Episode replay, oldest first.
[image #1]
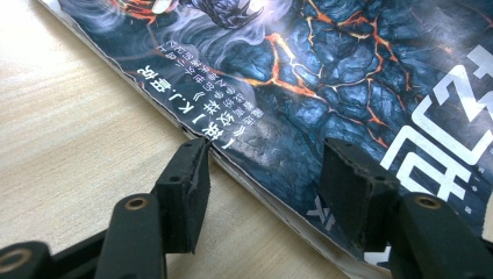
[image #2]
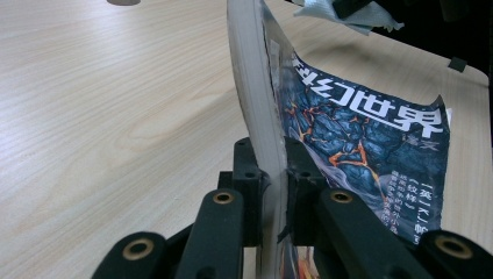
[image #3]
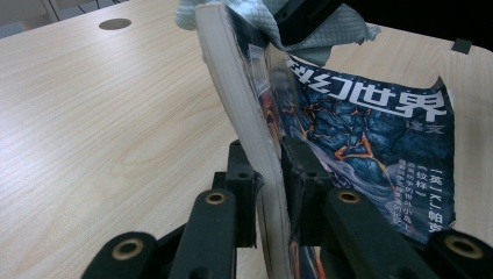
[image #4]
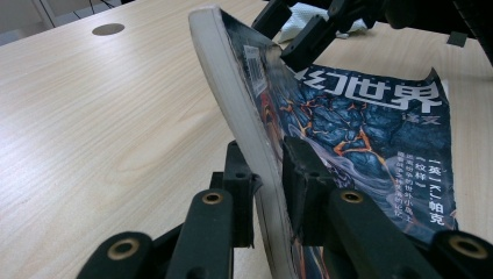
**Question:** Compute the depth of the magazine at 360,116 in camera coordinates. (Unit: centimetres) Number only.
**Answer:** 23.8

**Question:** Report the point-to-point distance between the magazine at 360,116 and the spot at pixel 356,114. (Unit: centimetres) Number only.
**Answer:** 0.5

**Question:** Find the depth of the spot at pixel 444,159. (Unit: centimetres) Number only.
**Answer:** 20.2

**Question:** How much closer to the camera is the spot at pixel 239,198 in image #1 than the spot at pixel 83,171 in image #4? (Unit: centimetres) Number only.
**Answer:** 8.8

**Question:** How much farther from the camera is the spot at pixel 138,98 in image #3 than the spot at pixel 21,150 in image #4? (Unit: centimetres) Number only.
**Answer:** 4.9

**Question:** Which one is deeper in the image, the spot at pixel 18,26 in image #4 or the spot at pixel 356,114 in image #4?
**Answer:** spot at pixel 18,26 in image #4

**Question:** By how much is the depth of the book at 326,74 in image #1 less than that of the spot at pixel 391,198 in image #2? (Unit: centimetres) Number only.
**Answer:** 4.1

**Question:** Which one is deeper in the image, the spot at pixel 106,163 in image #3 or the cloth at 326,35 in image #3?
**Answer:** spot at pixel 106,163 in image #3

